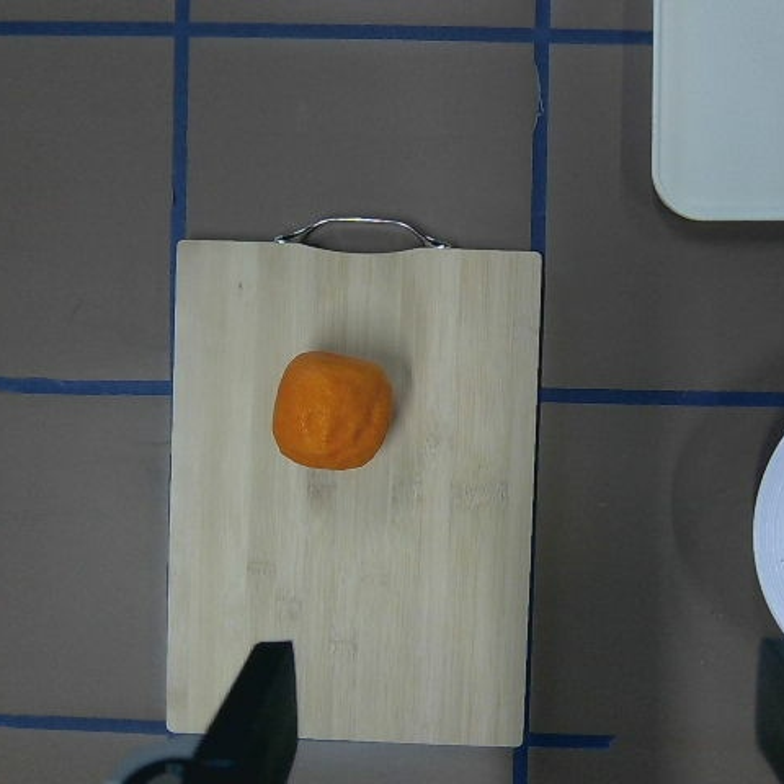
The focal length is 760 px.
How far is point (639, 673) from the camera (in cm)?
52.5
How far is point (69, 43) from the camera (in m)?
0.512
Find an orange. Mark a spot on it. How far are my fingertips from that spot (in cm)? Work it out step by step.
Where the fingertips would meet: at (515, 666), depth ≈ 16.0 cm
Orange: at (334, 400), depth ≈ 44.1 cm
Ahead = object depth - fingertip depth = 44.1 - 16.0 = 28.1 cm
Right of the fingertips ≈ -8.4 cm
Down from the fingertips ≈ -5.4 cm
Total distance = √(ahead² + right² + down²) = √(28.1² + (-8.4)² + (-5.4)²) = 29.8 cm
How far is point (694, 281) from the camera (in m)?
0.512
